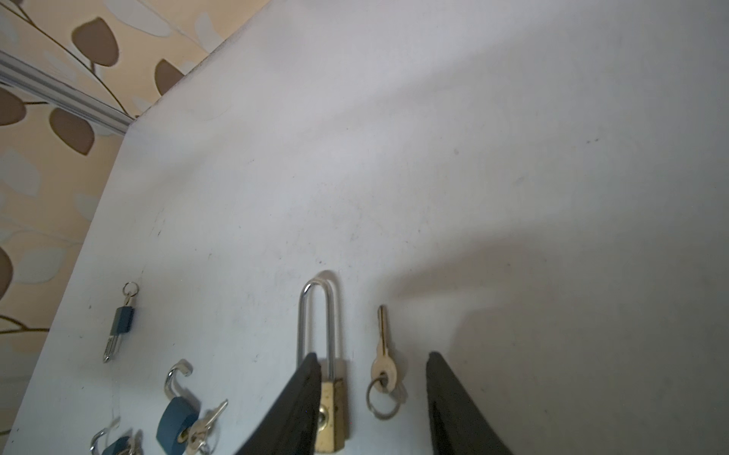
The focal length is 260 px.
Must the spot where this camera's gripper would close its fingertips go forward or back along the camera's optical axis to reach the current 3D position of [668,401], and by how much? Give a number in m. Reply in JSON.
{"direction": "back", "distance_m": 0.020}

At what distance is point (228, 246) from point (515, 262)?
0.21 meters

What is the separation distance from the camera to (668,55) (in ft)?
0.32

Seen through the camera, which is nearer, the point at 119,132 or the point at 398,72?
the point at 398,72

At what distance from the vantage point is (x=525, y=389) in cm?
9.1

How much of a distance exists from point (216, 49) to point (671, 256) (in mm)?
525

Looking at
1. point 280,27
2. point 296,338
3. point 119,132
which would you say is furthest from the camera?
point 119,132

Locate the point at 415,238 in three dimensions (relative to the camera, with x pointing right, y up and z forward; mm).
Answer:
(21, -8, 130)

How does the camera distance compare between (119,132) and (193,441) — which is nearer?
(193,441)

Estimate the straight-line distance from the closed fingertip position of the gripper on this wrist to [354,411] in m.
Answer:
0.04

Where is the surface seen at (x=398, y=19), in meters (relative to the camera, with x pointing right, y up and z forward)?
(0.018, 0.140, 0.189)

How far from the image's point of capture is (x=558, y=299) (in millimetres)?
94

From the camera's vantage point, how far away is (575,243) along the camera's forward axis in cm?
9.6

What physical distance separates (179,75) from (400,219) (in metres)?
0.56

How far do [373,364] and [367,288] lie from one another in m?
0.03

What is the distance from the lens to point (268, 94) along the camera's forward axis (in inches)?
10.23

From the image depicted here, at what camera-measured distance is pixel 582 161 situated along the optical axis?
0.10 m

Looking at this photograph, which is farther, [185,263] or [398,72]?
[185,263]

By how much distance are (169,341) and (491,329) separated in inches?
10.19

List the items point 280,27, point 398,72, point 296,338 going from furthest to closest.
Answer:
1. point 280,27
2. point 398,72
3. point 296,338

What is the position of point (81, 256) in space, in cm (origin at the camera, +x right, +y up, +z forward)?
(-50.2, -5.7, 43.8)

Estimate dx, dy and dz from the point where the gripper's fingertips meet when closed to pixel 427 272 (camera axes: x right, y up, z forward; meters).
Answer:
(0.027, 0.027, 0.027)

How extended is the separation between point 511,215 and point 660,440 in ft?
0.25

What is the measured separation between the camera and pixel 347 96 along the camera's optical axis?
0.630ft

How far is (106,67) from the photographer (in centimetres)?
46.3

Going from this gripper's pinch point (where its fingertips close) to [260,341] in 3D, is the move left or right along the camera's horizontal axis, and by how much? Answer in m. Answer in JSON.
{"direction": "left", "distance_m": 0.072}

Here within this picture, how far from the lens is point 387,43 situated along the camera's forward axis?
18.8cm
